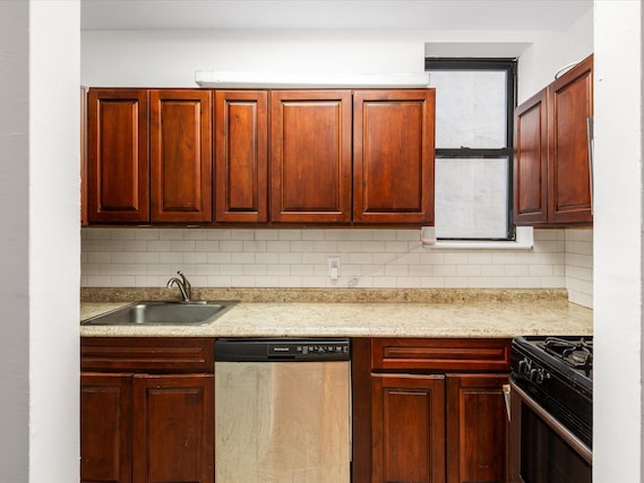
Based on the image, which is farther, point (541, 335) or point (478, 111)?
point (478, 111)

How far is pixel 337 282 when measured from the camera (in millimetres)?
2540

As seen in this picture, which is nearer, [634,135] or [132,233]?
[634,135]

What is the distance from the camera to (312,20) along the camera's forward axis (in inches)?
94.4

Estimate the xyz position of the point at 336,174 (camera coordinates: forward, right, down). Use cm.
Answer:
(218, 8, -35)

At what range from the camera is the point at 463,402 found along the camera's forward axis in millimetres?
1861

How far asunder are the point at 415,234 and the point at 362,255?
35 centimetres

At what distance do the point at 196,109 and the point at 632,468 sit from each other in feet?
7.21

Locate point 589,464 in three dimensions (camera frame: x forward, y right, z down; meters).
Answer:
(1.13, 0.74, 0.61)

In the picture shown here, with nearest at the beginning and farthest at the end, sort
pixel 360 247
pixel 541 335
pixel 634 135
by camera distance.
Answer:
pixel 634 135 < pixel 541 335 < pixel 360 247

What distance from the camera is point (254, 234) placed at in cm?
256

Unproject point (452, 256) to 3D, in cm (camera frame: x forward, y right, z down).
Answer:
(255, 81, 9)

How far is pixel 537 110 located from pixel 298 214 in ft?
4.31

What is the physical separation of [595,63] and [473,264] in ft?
6.66

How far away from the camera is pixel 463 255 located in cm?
255

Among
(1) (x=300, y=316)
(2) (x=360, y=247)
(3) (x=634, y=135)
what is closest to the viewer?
(3) (x=634, y=135)

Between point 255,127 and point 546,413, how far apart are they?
181 cm

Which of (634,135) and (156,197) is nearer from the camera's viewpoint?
(634,135)

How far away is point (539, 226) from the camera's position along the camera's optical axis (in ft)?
6.83

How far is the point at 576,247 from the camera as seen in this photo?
2.40 metres

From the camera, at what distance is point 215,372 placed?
1.88 m

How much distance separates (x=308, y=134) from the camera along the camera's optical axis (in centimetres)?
218

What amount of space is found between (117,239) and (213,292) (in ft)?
2.27
